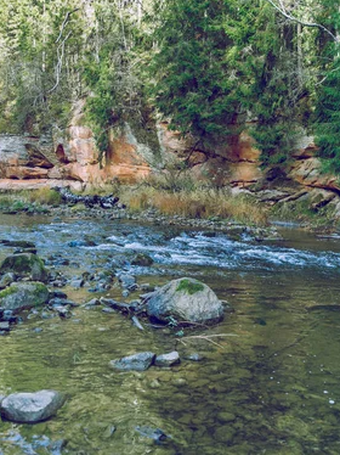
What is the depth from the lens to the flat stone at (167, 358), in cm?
415.6
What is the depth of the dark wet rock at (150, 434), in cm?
300.0
